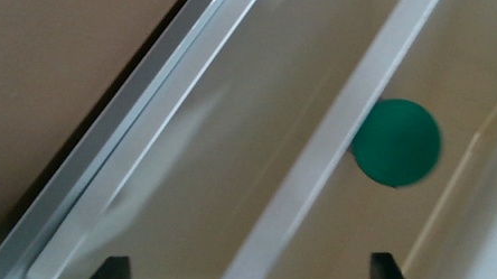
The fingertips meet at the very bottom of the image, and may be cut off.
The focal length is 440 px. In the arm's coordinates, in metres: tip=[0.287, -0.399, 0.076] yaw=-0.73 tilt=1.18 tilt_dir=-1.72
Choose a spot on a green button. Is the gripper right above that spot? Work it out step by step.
Green button: pixel (396, 141)
Where the gripper would land: (152, 188)
Gap right in the image ≈ 0.090 m
Gap up in the image ≈ -0.017 m, after correcting for the viewing angle (in raw pixels, the point is above the landing spot)
Image right, in the arm's axes = (cos(yaw), sin(yaw)) = (cos(-0.73), sin(-0.73)) = (0.745, -0.667)
Image up, in the arm's axes = (-sin(yaw), cos(yaw)) = (0.667, 0.745)
Move = gap right × image right + gap up × image up = 0.090 × (0.745, -0.667) + (-0.017) × (0.667, 0.745) = (0.056, -0.073) m
Goal = tip + move = (0.287, -0.399) + (0.056, -0.073) = (0.343, -0.472) m
Distance to move = √(0.056² + (-0.073)²) = 0.092 m
Lined up (within 0.02 m)? 0.092 ≥ 0.02, so no
